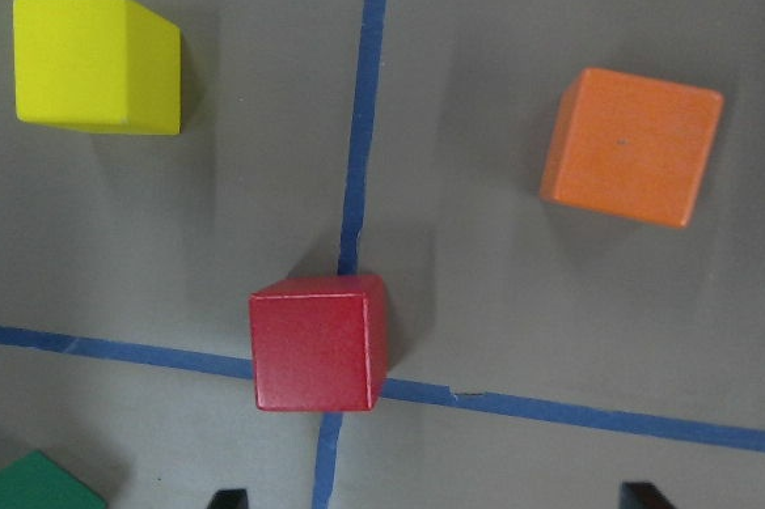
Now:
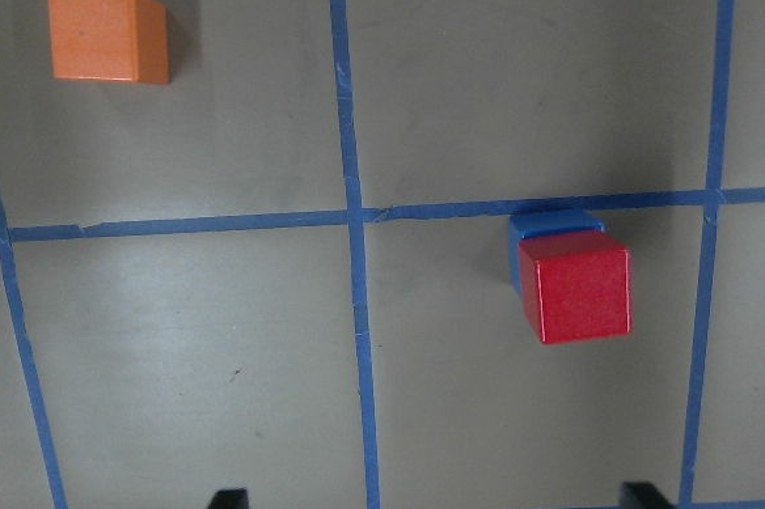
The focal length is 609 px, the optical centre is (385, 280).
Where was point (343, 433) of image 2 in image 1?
out of view
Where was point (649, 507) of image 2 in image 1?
on the gripper
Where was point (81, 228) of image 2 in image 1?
[454, 393]
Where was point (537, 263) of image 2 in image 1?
out of view
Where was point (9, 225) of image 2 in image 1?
hidden
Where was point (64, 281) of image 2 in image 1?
[405, 462]
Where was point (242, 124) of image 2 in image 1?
[742, 296]
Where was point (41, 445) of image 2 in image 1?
out of view
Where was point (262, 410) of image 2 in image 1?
out of view
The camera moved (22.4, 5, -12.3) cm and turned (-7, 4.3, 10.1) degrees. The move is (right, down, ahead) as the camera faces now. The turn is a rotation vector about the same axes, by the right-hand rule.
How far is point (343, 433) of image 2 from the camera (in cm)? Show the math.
Match in image 1: out of view, so can't triangulate
Depth by eye ≈ 45.3 cm
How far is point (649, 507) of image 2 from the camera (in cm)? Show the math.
Match in image 1: it moves with the camera, so can't triangulate
Depth by eye ≈ 13.0 cm
